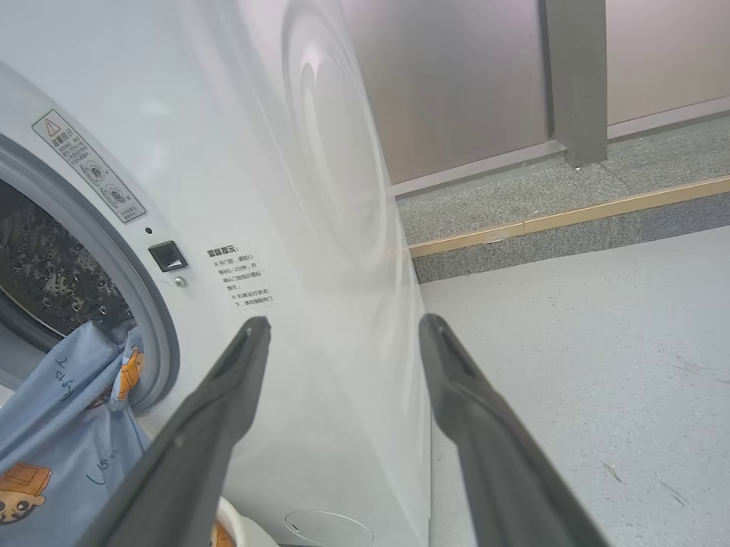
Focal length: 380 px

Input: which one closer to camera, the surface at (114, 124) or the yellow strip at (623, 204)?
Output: surface at (114, 124)
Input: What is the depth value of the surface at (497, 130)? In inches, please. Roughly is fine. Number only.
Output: 42
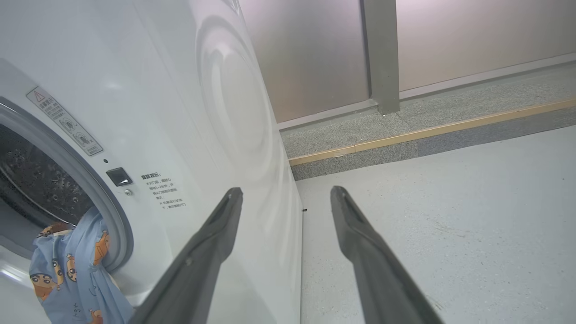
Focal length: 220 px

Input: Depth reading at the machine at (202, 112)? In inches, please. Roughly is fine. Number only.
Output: 11
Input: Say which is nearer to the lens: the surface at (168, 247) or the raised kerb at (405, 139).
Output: surface at (168, 247)
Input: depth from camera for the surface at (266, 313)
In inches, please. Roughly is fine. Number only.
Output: 14
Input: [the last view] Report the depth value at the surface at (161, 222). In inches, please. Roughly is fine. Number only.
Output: 10
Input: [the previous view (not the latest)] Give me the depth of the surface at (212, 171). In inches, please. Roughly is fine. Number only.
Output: 8
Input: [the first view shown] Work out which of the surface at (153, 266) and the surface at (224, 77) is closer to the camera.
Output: surface at (224, 77)
